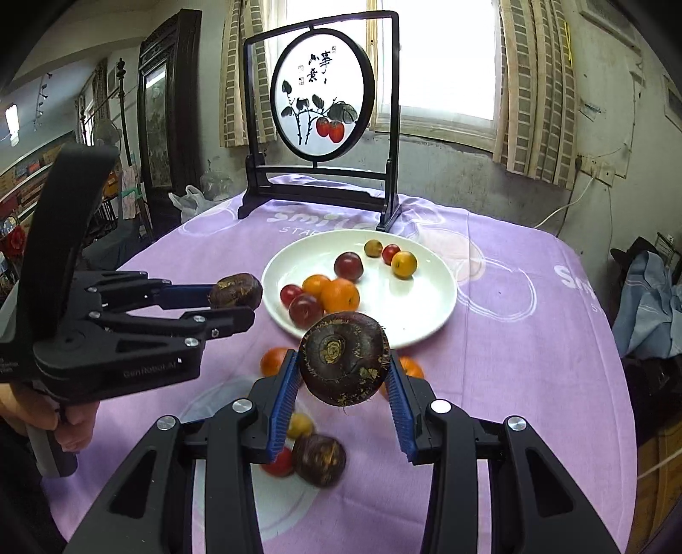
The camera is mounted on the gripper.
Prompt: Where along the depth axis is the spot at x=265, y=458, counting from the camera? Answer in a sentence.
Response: The depth of the spot at x=265, y=458 is 0.061 m.

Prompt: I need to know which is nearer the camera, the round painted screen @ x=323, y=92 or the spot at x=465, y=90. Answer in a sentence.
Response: Looking at the round painted screen @ x=323, y=92 and the spot at x=465, y=90, the camera sits closer to the round painted screen @ x=323, y=92.

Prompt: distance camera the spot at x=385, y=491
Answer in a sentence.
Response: The depth of the spot at x=385, y=491 is 0.165 m.

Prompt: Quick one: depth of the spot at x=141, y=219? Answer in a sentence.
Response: The camera sees the spot at x=141, y=219 at a depth of 1.487 m.

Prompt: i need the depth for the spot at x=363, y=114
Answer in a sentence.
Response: The spot at x=363, y=114 appears at a camera distance of 0.371 m.

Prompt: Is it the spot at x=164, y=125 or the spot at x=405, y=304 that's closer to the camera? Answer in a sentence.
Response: Looking at the spot at x=164, y=125 and the spot at x=405, y=304, the camera sits closer to the spot at x=405, y=304.

